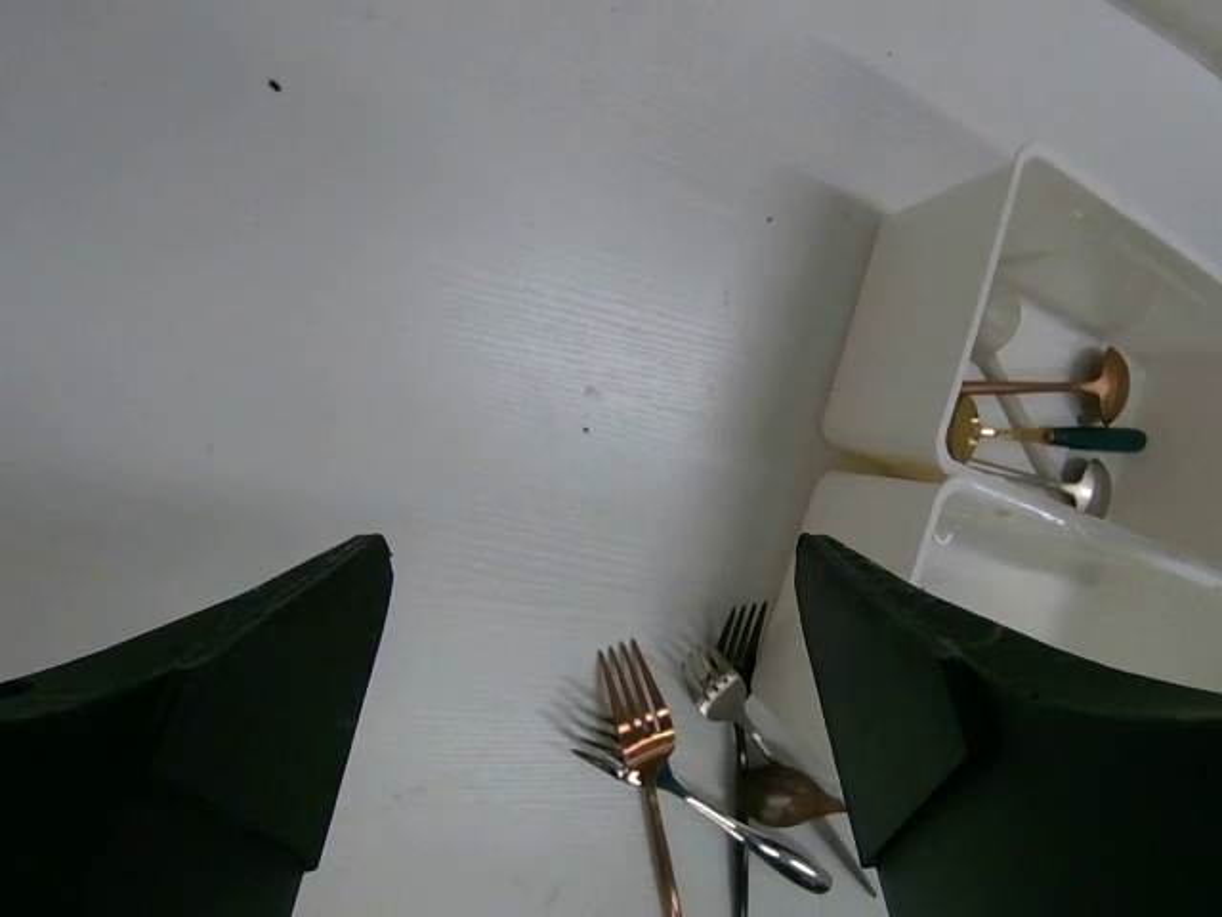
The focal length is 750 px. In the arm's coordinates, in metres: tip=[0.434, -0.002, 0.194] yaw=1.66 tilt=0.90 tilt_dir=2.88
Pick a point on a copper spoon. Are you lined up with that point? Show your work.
Copper spoon: pixel (1110, 386)
Spot straight below the gripper: (435, 486)
Offset right in the image ≈ 0.396 m
Offset up in the image ≈ 0.045 m
Image right, in the arm's axes = (cos(yaw), sin(yaw)) = (cos(1.66), sin(1.66)) = (-0.089, 0.996)
Image up, in the arm's axes = (-sin(yaw), cos(yaw)) = (-0.996, -0.089)
Move = offset right × image right + offset up × image up = 0.396 × (-0.089, 0.996) + 0.045 × (-0.996, -0.089) = (-0.080, 0.390) m
Goal = tip + move = (0.434, -0.002) + (-0.080, 0.390) = (0.354, 0.388) m
Length of the move = √((-0.080)² + 0.390²) = 0.398 m
Lined up (within 0.02 m)? 0.398 ≥ 0.02, so no
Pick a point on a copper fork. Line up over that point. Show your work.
Copper fork: pixel (638, 705)
Spot straight below the gripper: (435, 486)
Offset right in the image ≈ 0.091 m
Offset up in the image ≈ -0.107 m
Image right, in the arm's axes = (cos(yaw), sin(yaw)) = (cos(1.66), sin(1.66)) = (-0.089, 0.996)
Image up, in the arm's axes = (-sin(yaw), cos(yaw)) = (-0.996, -0.089)
Move = offset right × image right + offset up × image up = 0.091 × (-0.089, 0.996) + (-0.107) × (-0.996, -0.089) = (0.098, 0.100) m
Goal = tip + move = (0.434, -0.002) + (0.098, 0.100) = (0.532, 0.098) m
Length of the move = √(0.098² + 0.100²) = 0.140 m
Lined up to begin with (within 0.02 m)? 0.140 ≥ 0.02, so no
